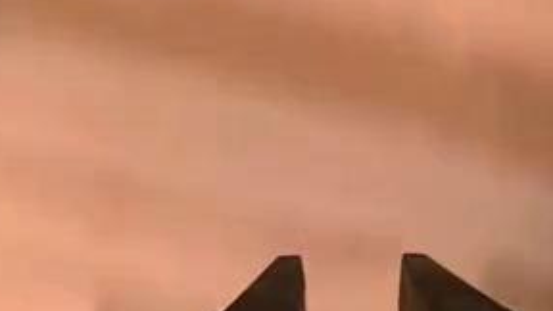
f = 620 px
- How far off is the surface at x=271, y=58 from whoever took this picture in m?
= 0.235
- depth of the surface at x=352, y=139
(in m)
= 0.247
- What's the as-the-crow-flies distance from the surface at x=450, y=119 to the surface at x=457, y=29 in m?
= 0.035
- The surface at x=173, y=31 — depth in m?
= 0.231
- Checking: how far is the surface at x=457, y=29 from my camera right now in m?
= 0.231
